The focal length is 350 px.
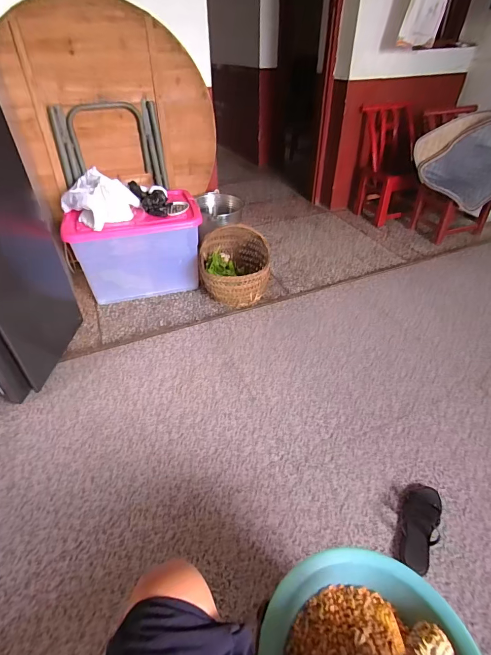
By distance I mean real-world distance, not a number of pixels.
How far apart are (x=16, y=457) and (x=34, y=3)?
5.724ft

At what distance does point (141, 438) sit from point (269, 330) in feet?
2.331

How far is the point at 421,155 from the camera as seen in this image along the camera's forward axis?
7.041 feet

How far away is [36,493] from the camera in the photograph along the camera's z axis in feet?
3.364

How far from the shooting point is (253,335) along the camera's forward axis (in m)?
1.562

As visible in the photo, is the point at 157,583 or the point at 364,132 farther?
the point at 364,132

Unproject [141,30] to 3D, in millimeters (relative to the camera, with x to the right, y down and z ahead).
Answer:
(-473, -1346, 1596)

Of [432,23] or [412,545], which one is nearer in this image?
[412,545]

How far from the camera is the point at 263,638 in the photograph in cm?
60.0

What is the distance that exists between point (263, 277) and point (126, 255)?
696 mm

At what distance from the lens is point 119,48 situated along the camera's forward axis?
5.235 ft

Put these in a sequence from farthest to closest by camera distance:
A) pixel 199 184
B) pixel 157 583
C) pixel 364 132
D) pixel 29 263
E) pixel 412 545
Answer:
pixel 364 132
pixel 199 184
pixel 29 263
pixel 412 545
pixel 157 583

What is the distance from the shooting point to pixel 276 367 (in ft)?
4.627

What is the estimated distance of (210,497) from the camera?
3.334 ft

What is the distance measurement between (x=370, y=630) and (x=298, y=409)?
712 millimetres

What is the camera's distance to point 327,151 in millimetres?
2525

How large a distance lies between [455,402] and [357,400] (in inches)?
13.43

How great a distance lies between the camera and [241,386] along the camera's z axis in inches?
52.98

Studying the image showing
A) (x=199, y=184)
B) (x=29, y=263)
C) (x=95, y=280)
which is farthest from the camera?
(x=199, y=184)

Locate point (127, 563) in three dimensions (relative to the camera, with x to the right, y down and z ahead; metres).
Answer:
(-0.298, 0.597, 0.890)

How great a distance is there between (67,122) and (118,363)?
1199 millimetres

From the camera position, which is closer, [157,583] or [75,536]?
[157,583]

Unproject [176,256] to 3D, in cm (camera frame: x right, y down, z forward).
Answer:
(-34.3, -35.6, 175.5)
